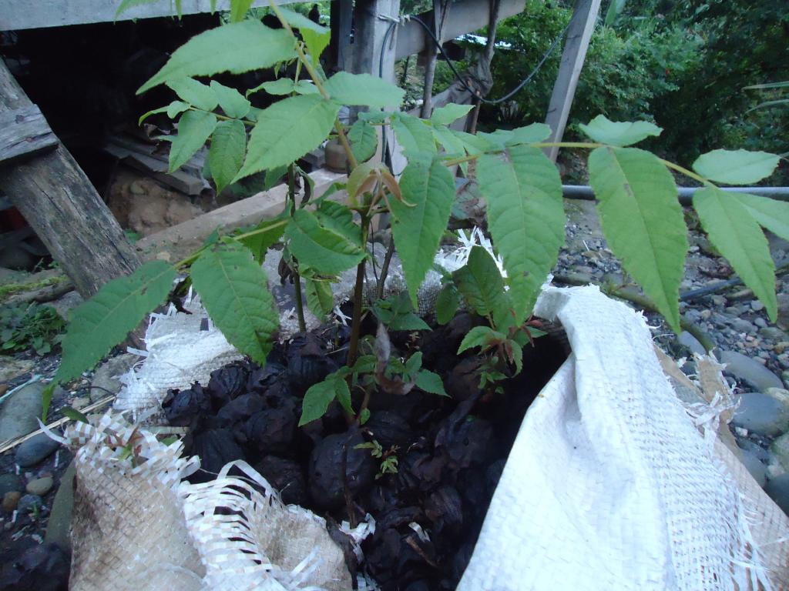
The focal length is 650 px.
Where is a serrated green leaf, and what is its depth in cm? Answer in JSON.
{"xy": [642, 222], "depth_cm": 37.6}
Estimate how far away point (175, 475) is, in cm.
49.3
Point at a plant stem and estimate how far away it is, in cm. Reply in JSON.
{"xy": [294, 262], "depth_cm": 55.9}
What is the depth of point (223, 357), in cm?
67.9
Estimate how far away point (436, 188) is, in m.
0.41
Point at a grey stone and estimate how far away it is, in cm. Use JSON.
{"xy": [62, 512], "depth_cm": 62.2}
